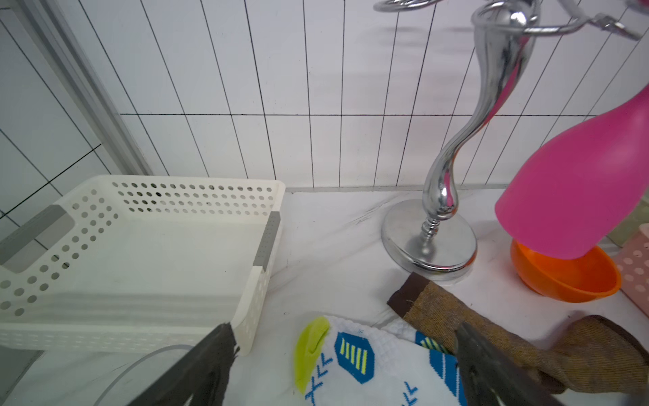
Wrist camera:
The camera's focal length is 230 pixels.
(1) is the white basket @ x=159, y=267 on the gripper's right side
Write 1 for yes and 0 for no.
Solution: 0
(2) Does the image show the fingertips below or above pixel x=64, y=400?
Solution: above
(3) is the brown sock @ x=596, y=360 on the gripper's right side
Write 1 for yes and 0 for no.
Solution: 1
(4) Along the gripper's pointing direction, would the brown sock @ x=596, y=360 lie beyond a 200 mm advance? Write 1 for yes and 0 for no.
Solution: 0
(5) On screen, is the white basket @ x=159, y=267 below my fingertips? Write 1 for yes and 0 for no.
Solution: 0
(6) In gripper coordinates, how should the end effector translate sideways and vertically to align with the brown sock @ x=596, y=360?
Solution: right 265 mm; down 149 mm
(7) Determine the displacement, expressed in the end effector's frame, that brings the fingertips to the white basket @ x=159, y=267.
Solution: left 251 mm; down 133 mm; forward 188 mm
